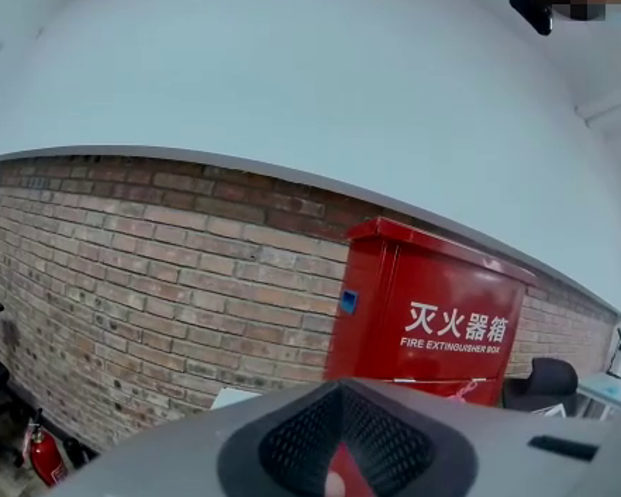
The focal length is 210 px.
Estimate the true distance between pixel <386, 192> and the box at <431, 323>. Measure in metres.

0.39 m

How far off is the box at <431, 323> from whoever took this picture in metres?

0.27 m

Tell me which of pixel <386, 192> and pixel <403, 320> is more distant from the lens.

pixel <386, 192>

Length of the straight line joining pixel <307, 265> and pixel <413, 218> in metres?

0.40 m

